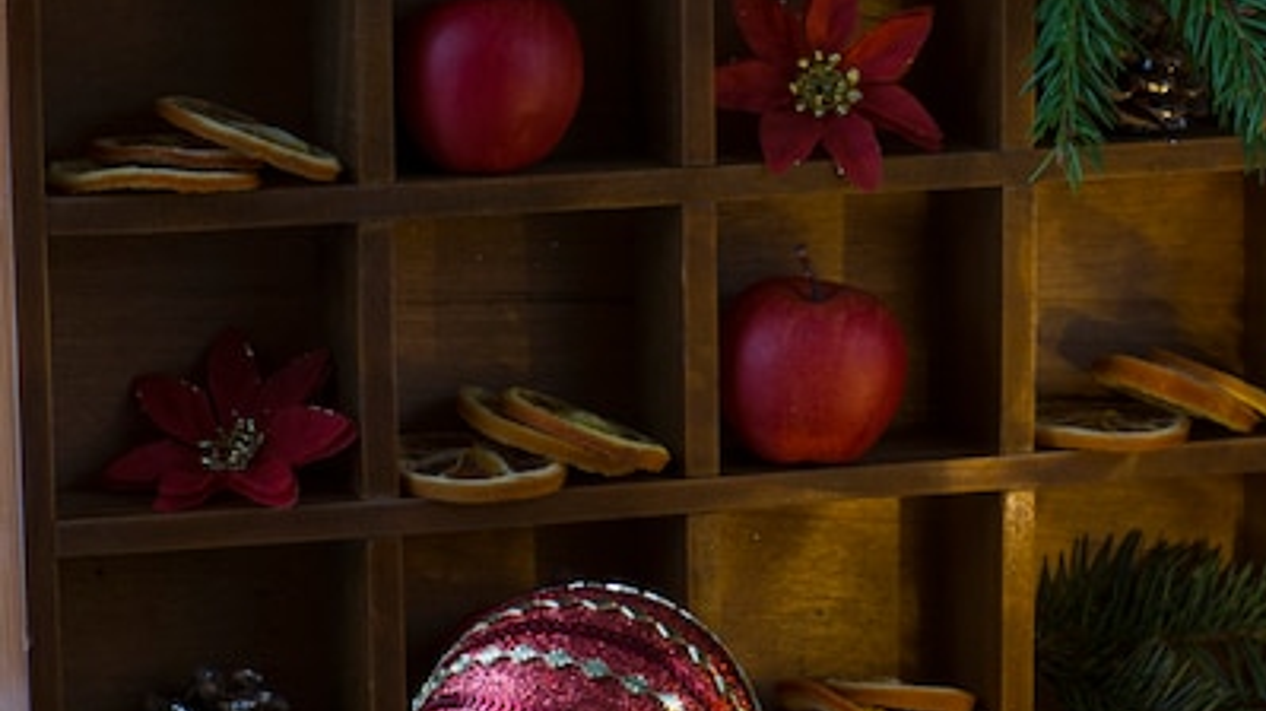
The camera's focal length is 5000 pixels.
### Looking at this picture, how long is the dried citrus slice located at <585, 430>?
0.05 m.

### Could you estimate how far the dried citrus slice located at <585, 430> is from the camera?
1.27 m.

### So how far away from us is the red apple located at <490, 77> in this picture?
1.25 m.

